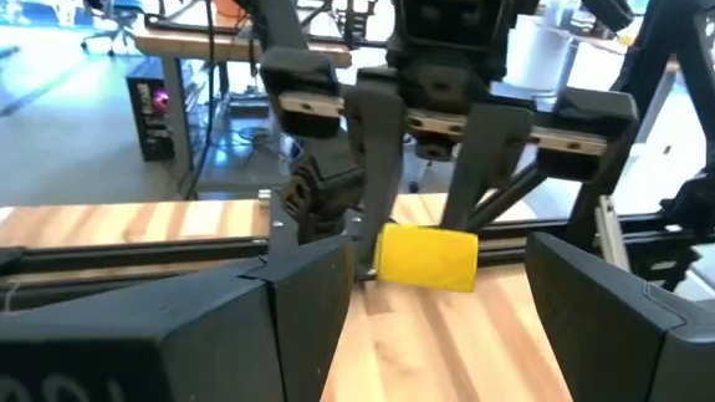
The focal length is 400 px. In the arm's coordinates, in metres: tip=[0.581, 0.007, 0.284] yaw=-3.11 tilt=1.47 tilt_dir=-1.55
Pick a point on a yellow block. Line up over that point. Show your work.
Yellow block: at (427, 257)
Going straight down, the gripper lands at: (438, 254)
Error right in the image ≈ -0.002 m
Error up in the image ≈ 0.002 m
Image right, in the arm's axes = (cos(yaw), sin(yaw)) = (cos(-3.11), sin(-3.11)) = (-1.000, -0.032)
Image up, in the arm's axes = (-sin(yaw), cos(yaw)) = (0.032, -1.000)
Move = error right × image right + error up × image up = -0.002 × (-1.000, -0.032) + 0.002 × (0.032, -1.000) = (0.002, -0.002) m
Goal = tip + move = (0.581, 0.007) + (0.002, -0.002) = (0.583, 0.005) m
Length of the move = √(0.002² + (-0.002)²) = 0.003 m
Lined up already (within 0.02 m)? 0.003 < 0.02, so yes
